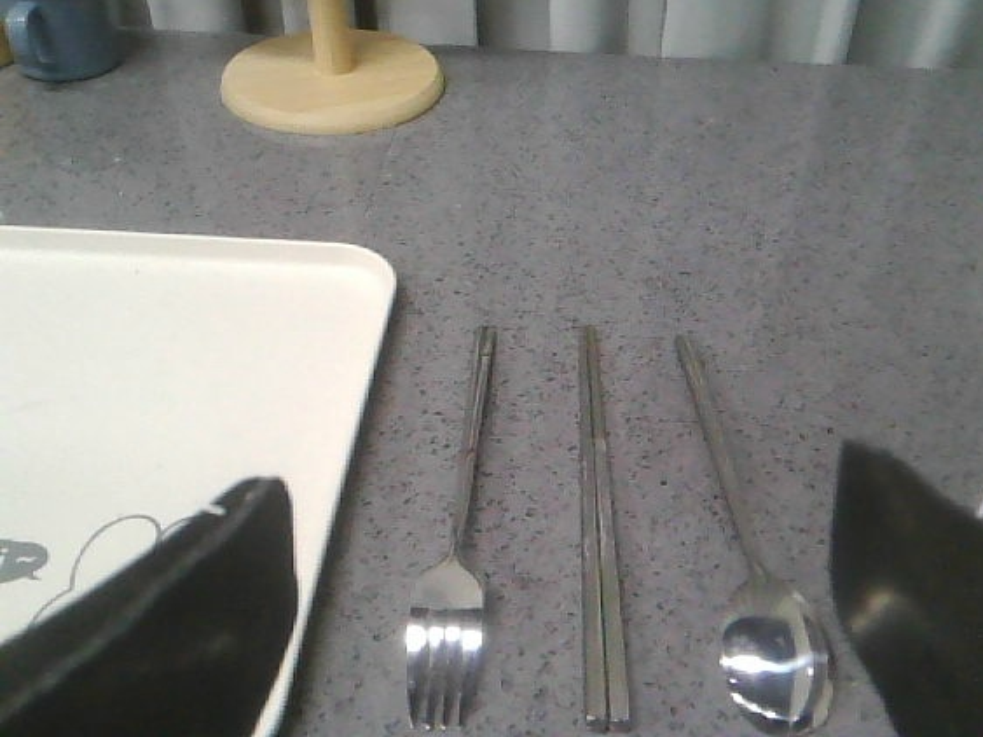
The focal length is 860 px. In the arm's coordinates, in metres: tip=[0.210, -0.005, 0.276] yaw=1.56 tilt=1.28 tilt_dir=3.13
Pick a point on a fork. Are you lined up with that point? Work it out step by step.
Fork: at (453, 561)
Spot straight below the gripper: below the picture
Error right in the picture ≈ -0.039 m
Error up in the picture ≈ 0.111 m
Picture right, in the arm's axes = (cos(yaw), sin(yaw)) = (cos(1.56), sin(1.56)) = (0.011, 1.000)
Picture up, in the arm's axes = (-sin(yaw), cos(yaw)) = (-1.000, 0.011)
Move = error right · picture right + error up · picture up = -0.039 · (0.011, 1.000) + 0.111 · (-1.000, 0.011) = (-0.111, -0.038) m
Target = tip + move = (0.210, -0.005) + (-0.111, -0.038) = (0.099, -0.043) m
Distance to move = √((-0.111)² + (-0.038)²) = 0.117 m
Lined up (within 0.02 m)? 0.117 ≥ 0.02, so no
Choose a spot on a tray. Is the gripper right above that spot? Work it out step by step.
Tray: at (159, 371)
Spot straight below the gripper: below the picture
Error right in the picture ≈ -0.175 m
Error up in the picture ≈ 0.205 m
Picture right, in the arm's axes = (cos(yaw), sin(yaw)) = (cos(1.56), sin(1.56)) = (0.011, 1.000)
Picture up, in the arm's axes = (-sin(yaw), cos(yaw)) = (-1.000, 0.011)
Move = error right · picture right + error up · picture up = -0.175 · (0.011, 1.000) + 0.205 · (-1.000, 0.011) = (-0.207, -0.173) m
Target = tip + move = (0.210, -0.005) + (-0.207, -0.173) = (0.003, -0.178) m
Distance to move = √((-0.207)² + (-0.173)²) = 0.270 m
Lined up (within 0.02 m)? 0.270 ≥ 0.02, so no
